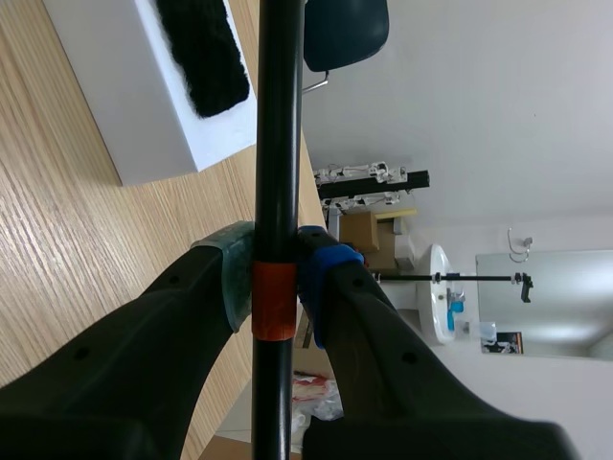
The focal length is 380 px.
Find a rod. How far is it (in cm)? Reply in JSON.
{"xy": [278, 125], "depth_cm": 9.8}
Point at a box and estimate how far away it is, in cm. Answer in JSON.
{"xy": [134, 105], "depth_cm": 26.1}
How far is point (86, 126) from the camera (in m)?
0.273
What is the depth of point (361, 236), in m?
2.387
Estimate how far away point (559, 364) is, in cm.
210.2
